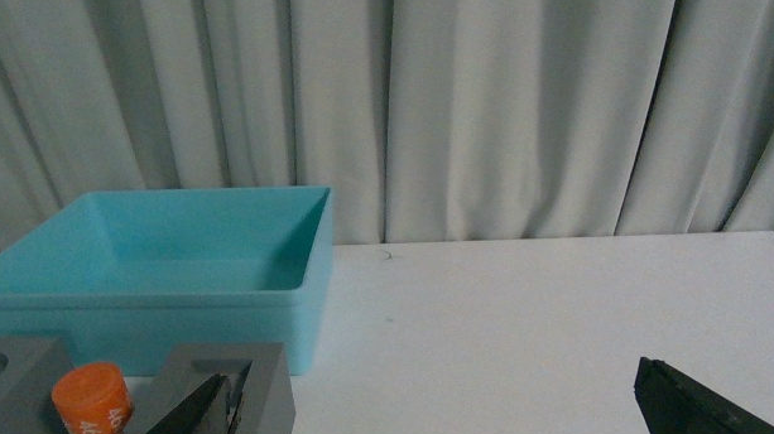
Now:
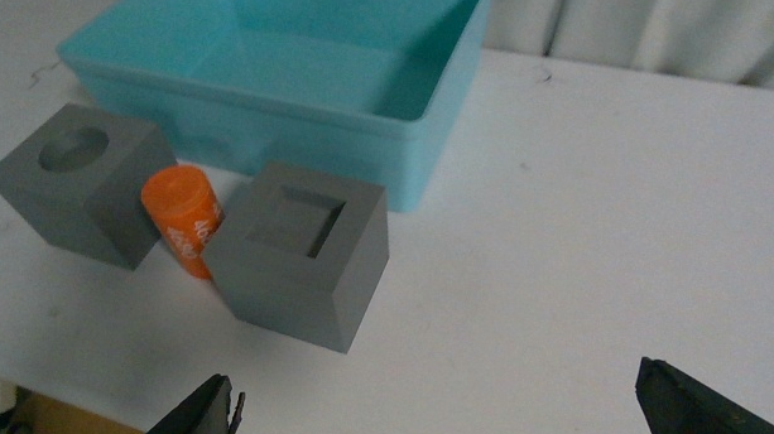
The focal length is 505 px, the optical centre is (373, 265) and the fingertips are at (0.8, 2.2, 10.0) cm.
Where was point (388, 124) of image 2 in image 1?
[274, 295]
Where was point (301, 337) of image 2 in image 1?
out of view
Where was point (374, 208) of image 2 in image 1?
[278, 358]
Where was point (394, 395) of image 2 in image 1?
out of view
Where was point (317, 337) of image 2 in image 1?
out of view
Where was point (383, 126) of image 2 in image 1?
[270, 298]
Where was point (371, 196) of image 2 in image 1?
[273, 350]
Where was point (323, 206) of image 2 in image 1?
[232, 371]
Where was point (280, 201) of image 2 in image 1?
[192, 373]
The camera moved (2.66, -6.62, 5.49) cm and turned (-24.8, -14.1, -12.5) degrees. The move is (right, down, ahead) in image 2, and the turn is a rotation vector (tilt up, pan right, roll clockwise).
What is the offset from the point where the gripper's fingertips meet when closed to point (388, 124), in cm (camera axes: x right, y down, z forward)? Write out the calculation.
In image 1: (274, 295)
Lens distortion: small
With the camera's turn undone = (274, 295) rotated by (24.8, 14.1, 12.5) degrees = (419, 59)
Parallax in y = 59 - 124 = -65 px
Pixels from centre = 59 - 265 = -206 px
Depth = (focal length × move down - pixels from centre × move ahead) / parallax = (505 × (-6.62) - (-206) × 5.49) / (-65) = (-3343.1 - (-1130.94)) / (-65) = -2212.16 / (-65) = 34.0 cm
Right of the camera = (x - centre x) × depth / focal length = (388 - 373) × 34.0 / 505 = 1.0 cm
Down from the camera = (y - centre y) × depth / focal length = (124 - 265) × 34.0 / 505 = -9.5 cm
From the fingertips = (right, down, depth) - fingertips = (1.0, -9.5, 34.0) - (0.8, 2.2, 10.0) = (0.2, -11.7, 24.0) cm
Would closing now pinch that exact spot? no
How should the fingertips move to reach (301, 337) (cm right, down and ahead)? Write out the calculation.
In image 1: out of view, so can't triangulate
Depth ≈ 35.7 cm
Right of the camera = (x - centre x) × depth / focal length = (301 - 373) × 35.7 / 505 = -5.1 cm
Down from the camera = (y - centre y) × depth / focal length = (337 - 265) × 35.7 / 505 = 5.1 cm
From the fingertips = (right, down, depth) - fingertips = (-5.1, 5.1, 35.7) - (0.8, 2.2, 10.0) = (-5.9, 2.9, 25.7) cm
Would closing now pinch that exact spot? no
